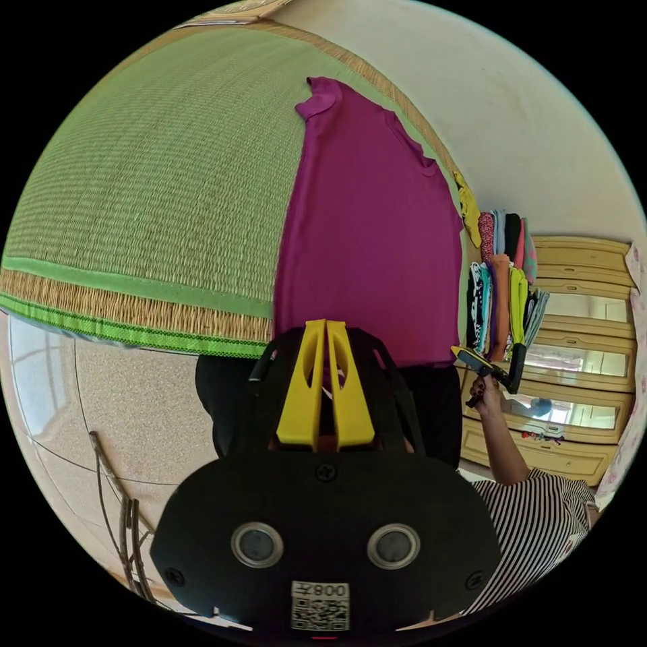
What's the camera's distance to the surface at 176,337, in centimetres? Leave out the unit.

13.7

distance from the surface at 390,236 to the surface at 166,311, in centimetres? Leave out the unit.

35.0

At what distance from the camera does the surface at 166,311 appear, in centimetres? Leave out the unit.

13.1

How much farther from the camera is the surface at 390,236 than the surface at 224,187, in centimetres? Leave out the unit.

16.1

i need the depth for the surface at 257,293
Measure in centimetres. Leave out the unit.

18.0

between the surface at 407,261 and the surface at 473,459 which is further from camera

surface at 473,459

